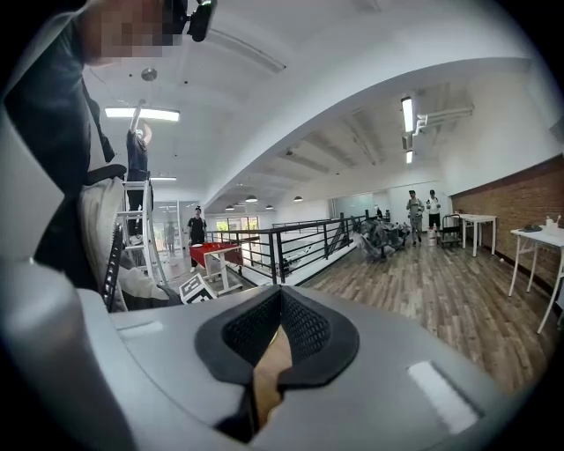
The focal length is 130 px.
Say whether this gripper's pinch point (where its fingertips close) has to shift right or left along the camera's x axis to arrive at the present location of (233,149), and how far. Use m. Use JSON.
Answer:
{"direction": "left", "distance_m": 1.161}

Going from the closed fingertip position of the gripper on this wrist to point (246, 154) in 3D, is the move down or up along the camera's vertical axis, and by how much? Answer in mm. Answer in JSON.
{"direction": "up", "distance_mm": 1269}

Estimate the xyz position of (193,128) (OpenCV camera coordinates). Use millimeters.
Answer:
(-2287, -2347, 2628)

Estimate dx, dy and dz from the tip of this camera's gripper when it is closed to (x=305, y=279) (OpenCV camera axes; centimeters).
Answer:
(41.0, 101.0, 209.2)

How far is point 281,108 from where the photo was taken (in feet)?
5.053

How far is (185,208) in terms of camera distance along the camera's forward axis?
476.0 cm

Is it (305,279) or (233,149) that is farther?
(233,149)

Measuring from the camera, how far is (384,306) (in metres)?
1.166

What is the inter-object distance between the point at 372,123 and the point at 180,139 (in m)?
5.325

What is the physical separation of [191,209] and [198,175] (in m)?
1.472

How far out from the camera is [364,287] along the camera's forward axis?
1679 millimetres

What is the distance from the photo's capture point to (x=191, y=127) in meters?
2.579

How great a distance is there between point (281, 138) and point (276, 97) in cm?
83.8

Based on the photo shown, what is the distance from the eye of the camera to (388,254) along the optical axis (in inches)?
93.14

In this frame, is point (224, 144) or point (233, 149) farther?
point (224, 144)

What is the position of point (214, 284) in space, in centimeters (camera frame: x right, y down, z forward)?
(-130.9, 126.7, 224.4)

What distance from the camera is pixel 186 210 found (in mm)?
4771

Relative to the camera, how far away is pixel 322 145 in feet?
13.258

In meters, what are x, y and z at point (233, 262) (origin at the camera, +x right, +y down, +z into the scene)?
(-0.794, 0.700, 2.044)

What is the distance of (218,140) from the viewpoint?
11.048 ft

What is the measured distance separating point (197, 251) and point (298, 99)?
2525 millimetres

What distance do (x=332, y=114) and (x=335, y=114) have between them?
0.037 m

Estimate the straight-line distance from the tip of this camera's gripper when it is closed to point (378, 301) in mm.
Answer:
1932

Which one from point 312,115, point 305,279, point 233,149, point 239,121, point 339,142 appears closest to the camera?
point 312,115

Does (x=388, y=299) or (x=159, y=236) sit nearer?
(x=388, y=299)

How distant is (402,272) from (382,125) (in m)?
3.662

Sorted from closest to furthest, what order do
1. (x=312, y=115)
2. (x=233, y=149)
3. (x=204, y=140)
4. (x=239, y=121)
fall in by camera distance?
(x=312, y=115), (x=239, y=121), (x=233, y=149), (x=204, y=140)
